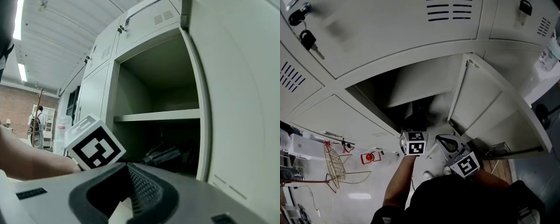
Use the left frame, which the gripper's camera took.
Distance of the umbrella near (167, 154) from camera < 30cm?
yes
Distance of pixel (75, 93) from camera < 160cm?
no
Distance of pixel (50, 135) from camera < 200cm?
no
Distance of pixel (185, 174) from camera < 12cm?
no
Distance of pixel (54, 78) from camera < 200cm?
no
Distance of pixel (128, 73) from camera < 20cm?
no
